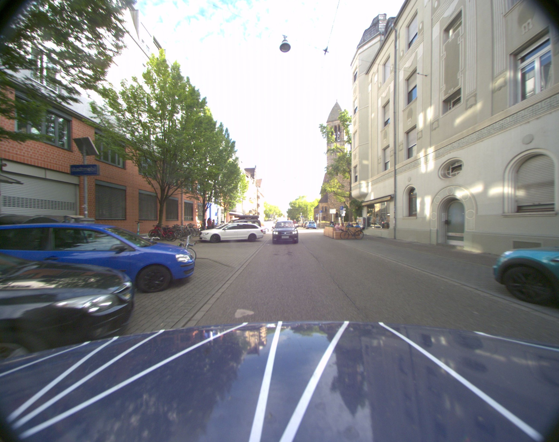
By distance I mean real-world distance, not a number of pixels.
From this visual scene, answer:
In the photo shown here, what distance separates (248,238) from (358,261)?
29.2 feet

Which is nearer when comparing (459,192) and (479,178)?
(479,178)

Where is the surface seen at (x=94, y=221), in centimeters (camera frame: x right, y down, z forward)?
(-1152, -9, 1215)

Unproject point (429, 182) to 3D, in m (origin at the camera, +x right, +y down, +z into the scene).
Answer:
(8.40, -2.31, 11.10)

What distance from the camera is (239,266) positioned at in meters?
7.51

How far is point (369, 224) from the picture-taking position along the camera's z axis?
19.6 metres

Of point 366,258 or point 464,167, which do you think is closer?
point 366,258

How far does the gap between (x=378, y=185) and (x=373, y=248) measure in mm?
8432

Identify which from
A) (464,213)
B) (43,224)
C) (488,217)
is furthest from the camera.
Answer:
(464,213)

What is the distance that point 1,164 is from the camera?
8276 millimetres

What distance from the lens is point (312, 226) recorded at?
36808mm

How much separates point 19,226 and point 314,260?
9789 millimetres

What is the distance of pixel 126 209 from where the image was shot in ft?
47.9

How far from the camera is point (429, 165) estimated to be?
11093 mm

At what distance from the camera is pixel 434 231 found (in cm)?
1072

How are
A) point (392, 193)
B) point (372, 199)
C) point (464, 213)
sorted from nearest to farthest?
point (464, 213)
point (392, 193)
point (372, 199)

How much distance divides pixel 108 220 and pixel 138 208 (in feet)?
9.08

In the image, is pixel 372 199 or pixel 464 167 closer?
pixel 464 167

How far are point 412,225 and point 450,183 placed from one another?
3593 mm

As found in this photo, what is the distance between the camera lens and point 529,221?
21.4ft

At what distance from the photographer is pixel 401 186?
13791 mm

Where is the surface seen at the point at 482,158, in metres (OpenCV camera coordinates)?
(8.31, -2.67, 8.08)

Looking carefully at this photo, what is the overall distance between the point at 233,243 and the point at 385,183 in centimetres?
1297
